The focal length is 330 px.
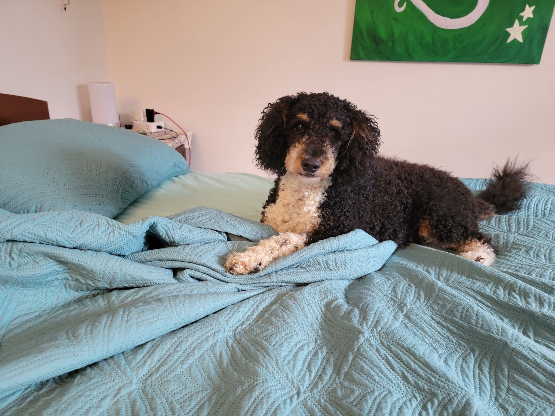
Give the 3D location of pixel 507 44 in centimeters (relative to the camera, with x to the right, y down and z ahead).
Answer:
(176, -125, 255)

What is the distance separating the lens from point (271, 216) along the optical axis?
1.46 m

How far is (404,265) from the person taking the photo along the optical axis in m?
1.27

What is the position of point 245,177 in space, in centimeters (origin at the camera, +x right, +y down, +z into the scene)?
(-22, -20, 224)

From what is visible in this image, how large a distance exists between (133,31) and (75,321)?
273 cm

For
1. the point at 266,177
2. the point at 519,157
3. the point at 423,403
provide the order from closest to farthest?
the point at 423,403, the point at 266,177, the point at 519,157

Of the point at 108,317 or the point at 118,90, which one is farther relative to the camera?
the point at 118,90

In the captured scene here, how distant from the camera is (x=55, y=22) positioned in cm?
214

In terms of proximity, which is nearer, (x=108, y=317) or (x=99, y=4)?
(x=108, y=317)

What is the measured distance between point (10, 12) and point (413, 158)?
9.87 feet

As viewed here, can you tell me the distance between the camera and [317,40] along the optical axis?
2727mm

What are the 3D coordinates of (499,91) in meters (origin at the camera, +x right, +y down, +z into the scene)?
(1.81, -0.95, 2.72)

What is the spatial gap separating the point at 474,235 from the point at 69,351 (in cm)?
149

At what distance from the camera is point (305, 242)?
1329mm

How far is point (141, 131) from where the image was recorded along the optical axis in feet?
9.16

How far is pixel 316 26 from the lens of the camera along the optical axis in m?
2.68

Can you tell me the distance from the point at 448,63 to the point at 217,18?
6.25ft

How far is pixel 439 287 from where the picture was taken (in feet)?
3.47

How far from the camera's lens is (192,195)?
71.8 inches

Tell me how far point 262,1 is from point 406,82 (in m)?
1.35

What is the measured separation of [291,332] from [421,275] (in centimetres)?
55

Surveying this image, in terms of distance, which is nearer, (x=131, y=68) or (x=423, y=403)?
(x=423, y=403)

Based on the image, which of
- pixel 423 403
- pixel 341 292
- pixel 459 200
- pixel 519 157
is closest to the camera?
pixel 423 403
